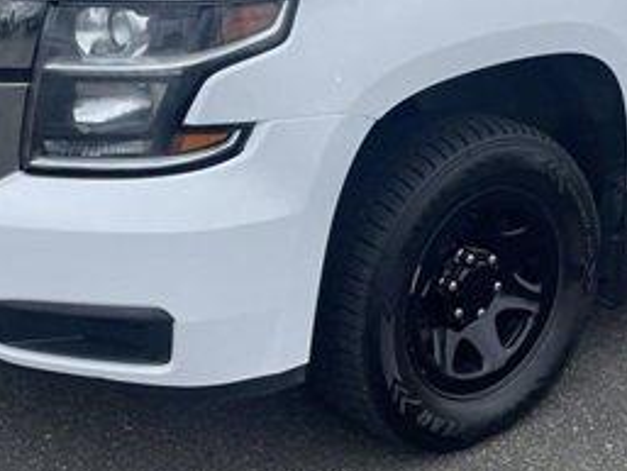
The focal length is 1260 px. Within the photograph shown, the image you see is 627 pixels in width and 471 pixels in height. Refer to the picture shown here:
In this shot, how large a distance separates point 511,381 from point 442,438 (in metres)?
0.27

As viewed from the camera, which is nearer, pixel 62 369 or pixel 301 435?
pixel 62 369

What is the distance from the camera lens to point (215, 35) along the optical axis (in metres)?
2.50

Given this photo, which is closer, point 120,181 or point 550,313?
point 120,181

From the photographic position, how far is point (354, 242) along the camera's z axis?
281 centimetres

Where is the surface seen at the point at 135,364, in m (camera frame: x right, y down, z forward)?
(-0.36, 0.26, 2.68)

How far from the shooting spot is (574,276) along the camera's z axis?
130 inches

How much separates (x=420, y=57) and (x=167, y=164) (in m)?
0.59

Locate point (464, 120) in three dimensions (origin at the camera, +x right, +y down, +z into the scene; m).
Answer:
(0.36, -0.27, 2.98)

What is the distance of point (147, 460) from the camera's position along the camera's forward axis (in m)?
3.25

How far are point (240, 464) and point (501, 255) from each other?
32.4 inches

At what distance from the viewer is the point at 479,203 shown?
3011 millimetres

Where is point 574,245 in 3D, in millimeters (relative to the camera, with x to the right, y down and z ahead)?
(676, 28, 3237)

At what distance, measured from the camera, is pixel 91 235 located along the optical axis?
254 centimetres

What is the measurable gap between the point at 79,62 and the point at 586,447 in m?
1.61

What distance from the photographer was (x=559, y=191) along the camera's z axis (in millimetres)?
3109

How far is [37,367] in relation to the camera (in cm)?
275

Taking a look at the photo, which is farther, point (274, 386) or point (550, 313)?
point (550, 313)

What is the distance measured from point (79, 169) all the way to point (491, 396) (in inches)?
49.3

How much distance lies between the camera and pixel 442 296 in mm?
3087

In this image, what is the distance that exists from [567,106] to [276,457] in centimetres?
116
